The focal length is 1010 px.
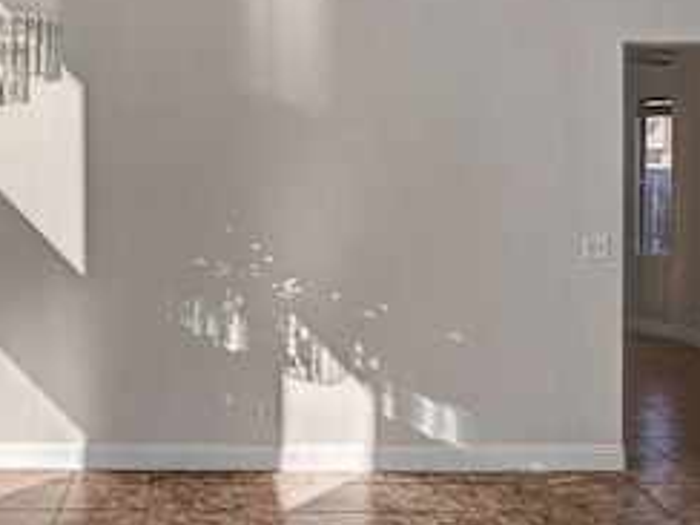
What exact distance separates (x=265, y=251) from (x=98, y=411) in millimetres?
1270

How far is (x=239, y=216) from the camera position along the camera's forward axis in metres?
5.47

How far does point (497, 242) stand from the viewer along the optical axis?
569 cm

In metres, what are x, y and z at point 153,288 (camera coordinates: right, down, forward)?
(-1.08, 0.14, 5.43)

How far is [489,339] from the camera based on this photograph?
573 cm

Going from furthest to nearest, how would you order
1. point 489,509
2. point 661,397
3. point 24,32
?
point 661,397 → point 489,509 → point 24,32

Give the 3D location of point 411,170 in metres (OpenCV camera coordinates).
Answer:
(0.31, -0.51, 5.58)

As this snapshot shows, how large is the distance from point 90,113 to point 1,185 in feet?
2.05

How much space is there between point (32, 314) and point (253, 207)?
1340 mm

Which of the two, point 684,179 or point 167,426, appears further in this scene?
point 684,179

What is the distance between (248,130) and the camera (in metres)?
5.43

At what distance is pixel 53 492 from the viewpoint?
201 inches

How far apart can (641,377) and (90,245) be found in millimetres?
4783

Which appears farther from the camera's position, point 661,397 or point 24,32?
point 661,397

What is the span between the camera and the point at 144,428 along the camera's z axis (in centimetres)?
550

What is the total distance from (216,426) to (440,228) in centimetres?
163

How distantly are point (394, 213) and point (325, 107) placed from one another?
27.1 inches

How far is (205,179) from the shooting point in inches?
213

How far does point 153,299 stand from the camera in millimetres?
5437

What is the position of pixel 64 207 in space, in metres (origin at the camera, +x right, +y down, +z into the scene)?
(-1.55, -0.29, 5.30)

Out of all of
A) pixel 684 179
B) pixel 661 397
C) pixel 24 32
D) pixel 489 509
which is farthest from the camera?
pixel 684 179

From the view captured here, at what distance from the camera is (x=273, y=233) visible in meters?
5.50

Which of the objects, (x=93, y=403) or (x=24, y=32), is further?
(x=93, y=403)
